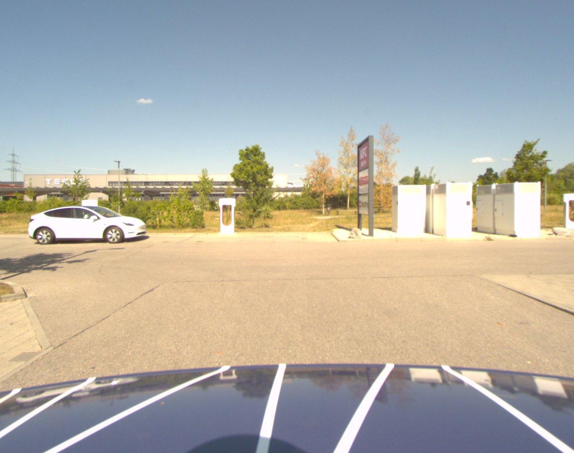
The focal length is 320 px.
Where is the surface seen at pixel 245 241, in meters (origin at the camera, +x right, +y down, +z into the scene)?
(-1.88, 0.64, 14.55)

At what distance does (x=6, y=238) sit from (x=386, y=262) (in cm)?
1864

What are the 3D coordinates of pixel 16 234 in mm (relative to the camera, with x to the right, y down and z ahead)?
(-14242, 411, 16635)

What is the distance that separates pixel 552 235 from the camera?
46.9ft

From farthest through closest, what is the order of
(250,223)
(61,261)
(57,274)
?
(250,223)
(61,261)
(57,274)

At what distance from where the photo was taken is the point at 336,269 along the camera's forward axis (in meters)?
7.79

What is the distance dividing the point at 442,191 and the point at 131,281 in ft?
40.3

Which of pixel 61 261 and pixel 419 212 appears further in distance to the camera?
pixel 419 212

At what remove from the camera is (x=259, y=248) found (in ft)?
40.3

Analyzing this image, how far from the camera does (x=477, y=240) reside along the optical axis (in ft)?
42.7

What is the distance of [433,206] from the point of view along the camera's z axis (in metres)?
14.6

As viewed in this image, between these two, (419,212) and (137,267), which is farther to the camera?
(419,212)

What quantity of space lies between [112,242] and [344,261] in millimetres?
9910

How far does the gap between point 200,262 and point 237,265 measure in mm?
1192

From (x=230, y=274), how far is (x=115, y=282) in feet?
8.07

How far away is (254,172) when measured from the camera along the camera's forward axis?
67.8ft

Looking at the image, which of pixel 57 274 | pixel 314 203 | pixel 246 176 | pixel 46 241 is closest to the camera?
pixel 57 274

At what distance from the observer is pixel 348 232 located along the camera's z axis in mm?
16096

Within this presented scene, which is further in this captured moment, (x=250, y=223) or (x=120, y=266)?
(x=250, y=223)

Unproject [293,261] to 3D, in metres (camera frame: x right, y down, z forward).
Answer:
(0.18, 0.98, 9.09)

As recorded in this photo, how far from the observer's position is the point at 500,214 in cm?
1403

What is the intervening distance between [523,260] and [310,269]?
5816 mm

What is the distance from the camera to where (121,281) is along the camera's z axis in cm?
700
